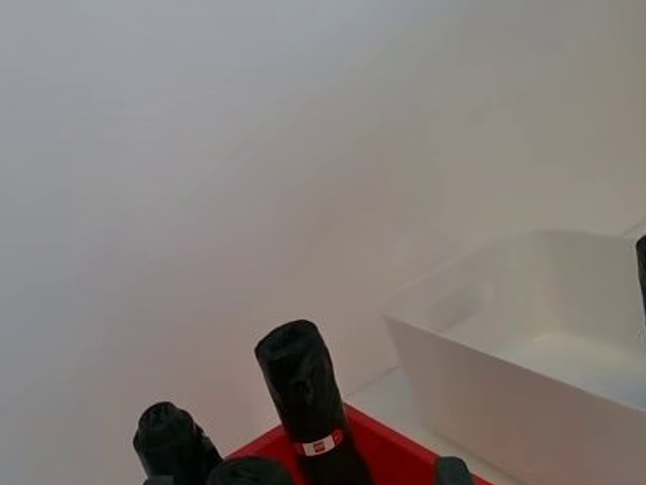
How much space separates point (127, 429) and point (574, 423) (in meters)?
0.340

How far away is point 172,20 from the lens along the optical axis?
0.491 metres

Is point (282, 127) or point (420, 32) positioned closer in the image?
point (282, 127)

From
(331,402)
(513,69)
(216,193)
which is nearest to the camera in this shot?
(331,402)

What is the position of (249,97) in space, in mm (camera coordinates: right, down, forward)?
(-61, -120, 532)

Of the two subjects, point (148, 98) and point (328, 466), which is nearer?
point (328, 466)

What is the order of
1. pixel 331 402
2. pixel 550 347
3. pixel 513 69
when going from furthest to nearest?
1. pixel 513 69
2. pixel 550 347
3. pixel 331 402

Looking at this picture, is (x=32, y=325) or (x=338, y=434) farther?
(x=32, y=325)

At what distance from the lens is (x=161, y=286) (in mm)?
509

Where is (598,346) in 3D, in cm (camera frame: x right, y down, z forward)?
(24.6, 9.4, 57.9)

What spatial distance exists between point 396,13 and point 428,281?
0.813 ft

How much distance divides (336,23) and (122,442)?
0.403 m

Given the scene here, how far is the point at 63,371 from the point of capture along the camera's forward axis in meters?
0.474

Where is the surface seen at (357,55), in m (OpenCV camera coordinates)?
(0.030, -0.167, 0.582)

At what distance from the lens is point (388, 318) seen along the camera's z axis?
51.0 centimetres

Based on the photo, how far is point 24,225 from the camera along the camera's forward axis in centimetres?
44.9

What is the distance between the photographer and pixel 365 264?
616 mm

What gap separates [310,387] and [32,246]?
0.764 feet

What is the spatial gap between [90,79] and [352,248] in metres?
0.276

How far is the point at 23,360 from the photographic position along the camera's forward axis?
1.498 ft

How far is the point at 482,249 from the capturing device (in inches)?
23.55

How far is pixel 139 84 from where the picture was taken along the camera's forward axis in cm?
48.3

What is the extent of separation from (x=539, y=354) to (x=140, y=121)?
0.415 meters
